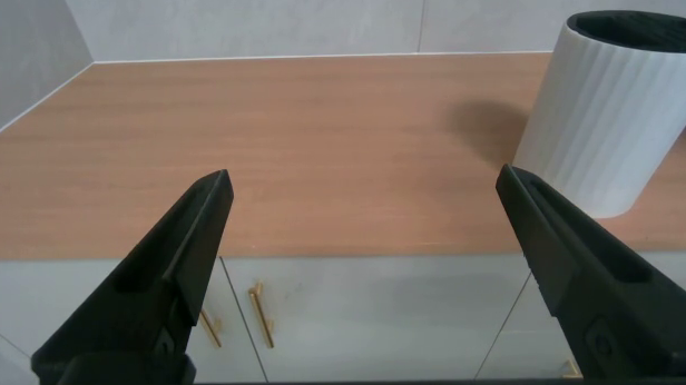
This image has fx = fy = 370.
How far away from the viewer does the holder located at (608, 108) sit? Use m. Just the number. 0.368
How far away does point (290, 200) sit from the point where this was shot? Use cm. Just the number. 47.2
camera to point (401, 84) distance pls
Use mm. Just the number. 774
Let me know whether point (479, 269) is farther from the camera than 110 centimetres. no
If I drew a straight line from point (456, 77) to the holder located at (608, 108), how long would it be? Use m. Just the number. 0.469
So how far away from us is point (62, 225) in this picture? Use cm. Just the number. 44.0
